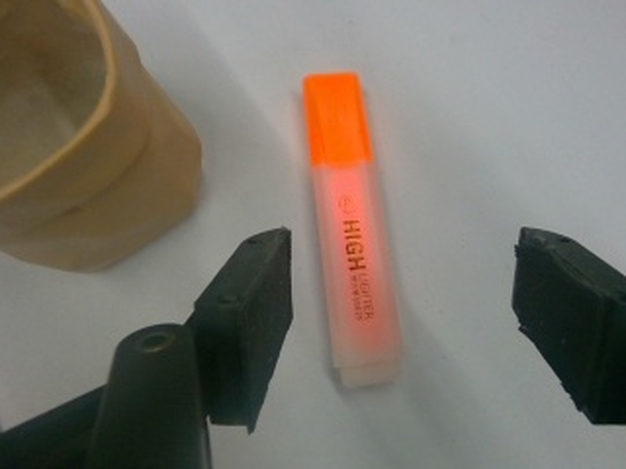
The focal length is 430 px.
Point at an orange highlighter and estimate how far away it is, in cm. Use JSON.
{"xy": [357, 237], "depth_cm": 15.4}
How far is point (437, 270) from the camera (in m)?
0.169
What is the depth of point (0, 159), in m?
0.151
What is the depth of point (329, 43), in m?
0.187
